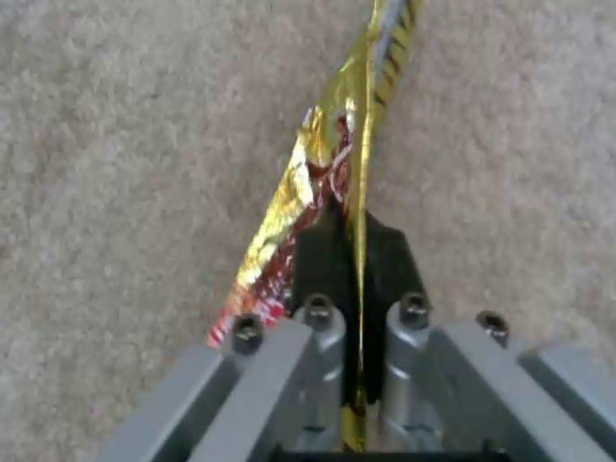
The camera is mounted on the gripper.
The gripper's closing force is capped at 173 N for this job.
### Looking at this photo, what's the depth of the wrapper at (341, 156) in inches? Just the number.
4.9

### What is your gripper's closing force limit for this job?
My closing force is capped at 173 N.

### I'd like to know the distance between the wrapper at (341, 156) and the carpet at (108, 106). Answer in inches. Just the number.
3.6

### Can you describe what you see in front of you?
My gripper, with black fingertips and grey linkages, is pointing down at a beige carpet. Between the fingertips is a shiny gold wrapper with red and dark red markings. Part of it fans out to the left, and the rest runs up past the top of the view.

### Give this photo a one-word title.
Wrapper

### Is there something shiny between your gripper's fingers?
Yes, a shiny gold piece of foil is between them.

### Tell me the distance between the point at (114, 24) and the point at (435, 21). Answer in inches. Just the number.
5.5

